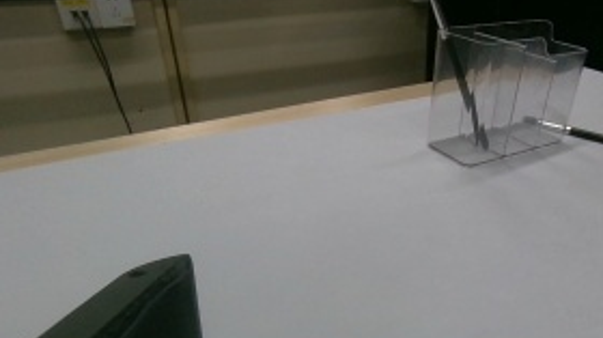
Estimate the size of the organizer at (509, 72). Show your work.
Real span ≈ 12.9 cm
Edges: (433, 92), (576, 92)
Span in pixels = 576 − 433 = 143 px
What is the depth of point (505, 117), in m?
0.379
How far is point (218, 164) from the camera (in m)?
0.383
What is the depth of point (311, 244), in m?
0.294
